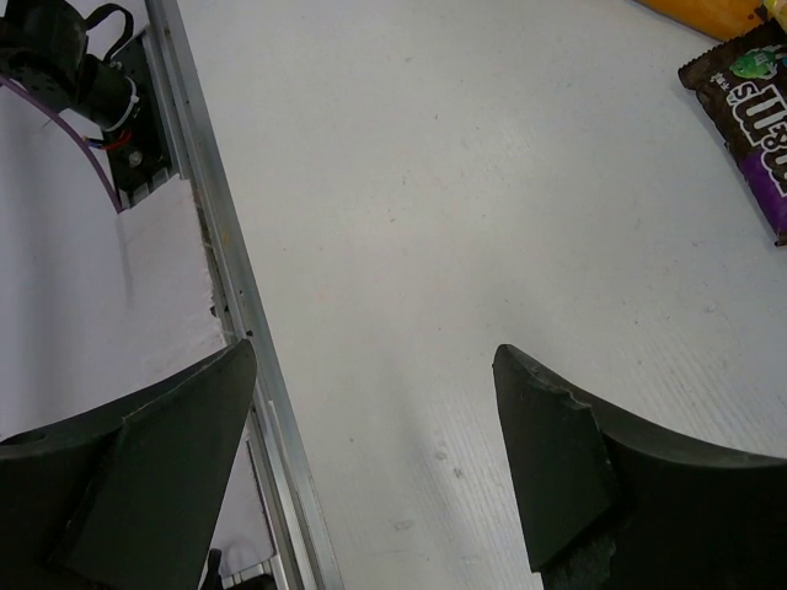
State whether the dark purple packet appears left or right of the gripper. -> Right
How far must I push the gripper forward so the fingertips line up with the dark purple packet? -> 19.5 cm
